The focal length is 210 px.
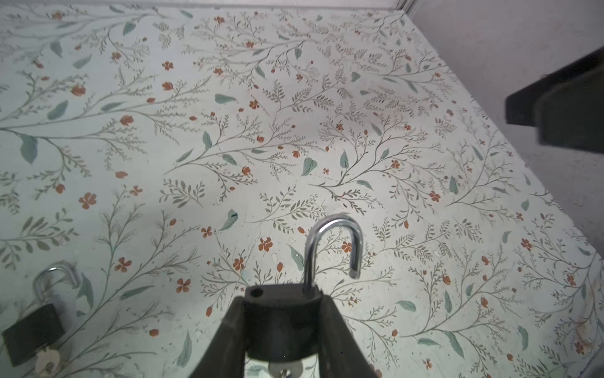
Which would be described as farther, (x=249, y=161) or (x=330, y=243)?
(x=249, y=161)

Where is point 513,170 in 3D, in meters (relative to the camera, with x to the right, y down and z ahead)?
(0.436, -0.030, 0.399)

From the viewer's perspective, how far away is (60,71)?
0.28 metres

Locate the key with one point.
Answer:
(285, 371)

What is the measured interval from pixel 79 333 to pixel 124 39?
373mm

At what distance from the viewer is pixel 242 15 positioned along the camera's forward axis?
0.41 meters

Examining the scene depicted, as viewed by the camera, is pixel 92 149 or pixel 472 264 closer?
pixel 92 149

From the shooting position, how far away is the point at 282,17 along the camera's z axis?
43.8cm

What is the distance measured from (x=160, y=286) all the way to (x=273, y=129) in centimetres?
23.1

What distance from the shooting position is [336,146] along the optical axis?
1.090ft

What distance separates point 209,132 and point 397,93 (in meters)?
0.37

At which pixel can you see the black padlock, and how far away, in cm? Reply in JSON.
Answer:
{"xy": [281, 327], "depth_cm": 8.5}

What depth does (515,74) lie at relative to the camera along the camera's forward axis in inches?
17.45

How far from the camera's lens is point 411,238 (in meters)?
0.29

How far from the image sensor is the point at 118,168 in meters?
0.25

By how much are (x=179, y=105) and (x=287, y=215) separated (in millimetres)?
211

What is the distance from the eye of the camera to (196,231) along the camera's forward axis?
0.789ft

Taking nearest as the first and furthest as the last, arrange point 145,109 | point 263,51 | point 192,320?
point 192,320
point 145,109
point 263,51

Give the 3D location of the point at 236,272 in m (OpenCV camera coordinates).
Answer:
(-0.053, 0.088, 0.232)
